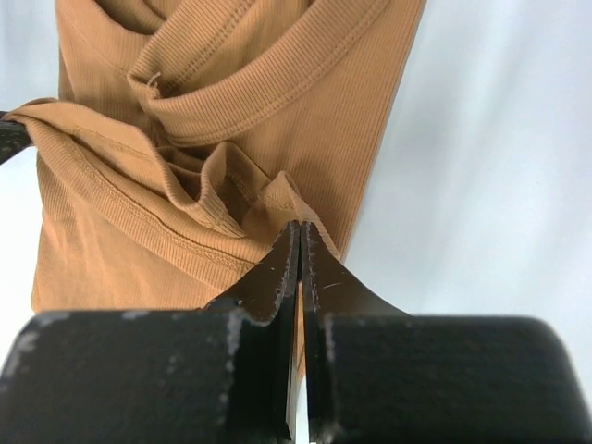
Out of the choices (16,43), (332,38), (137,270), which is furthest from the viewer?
(16,43)

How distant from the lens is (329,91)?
0.525 feet

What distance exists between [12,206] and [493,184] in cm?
32.0

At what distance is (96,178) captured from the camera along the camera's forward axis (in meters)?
0.189

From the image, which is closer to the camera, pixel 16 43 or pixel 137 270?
pixel 137 270

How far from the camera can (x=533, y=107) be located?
5.84 inches

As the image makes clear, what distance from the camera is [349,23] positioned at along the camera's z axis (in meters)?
0.150

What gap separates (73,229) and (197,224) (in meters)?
0.093

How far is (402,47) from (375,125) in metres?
0.035

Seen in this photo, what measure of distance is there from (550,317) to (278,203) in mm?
129

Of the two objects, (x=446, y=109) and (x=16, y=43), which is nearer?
(x=446, y=109)

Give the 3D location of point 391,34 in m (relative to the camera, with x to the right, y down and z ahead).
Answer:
(0.039, -0.081, 0.156)

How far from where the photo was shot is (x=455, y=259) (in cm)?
16.5

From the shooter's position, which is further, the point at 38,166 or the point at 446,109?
the point at 38,166

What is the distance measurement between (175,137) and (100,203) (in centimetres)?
5.9

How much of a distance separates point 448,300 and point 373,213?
0.054m

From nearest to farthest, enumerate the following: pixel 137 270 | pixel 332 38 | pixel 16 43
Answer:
pixel 332 38 < pixel 137 270 < pixel 16 43

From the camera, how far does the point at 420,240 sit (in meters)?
0.170

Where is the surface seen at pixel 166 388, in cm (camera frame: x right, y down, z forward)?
(-1.3, 1.5, 3.3)

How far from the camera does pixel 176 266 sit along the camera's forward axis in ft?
0.607

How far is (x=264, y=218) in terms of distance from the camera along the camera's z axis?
0.169 meters

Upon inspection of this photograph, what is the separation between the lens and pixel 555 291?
152mm

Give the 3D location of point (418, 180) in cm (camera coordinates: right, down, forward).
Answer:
(5.4, -1.8, 16.7)
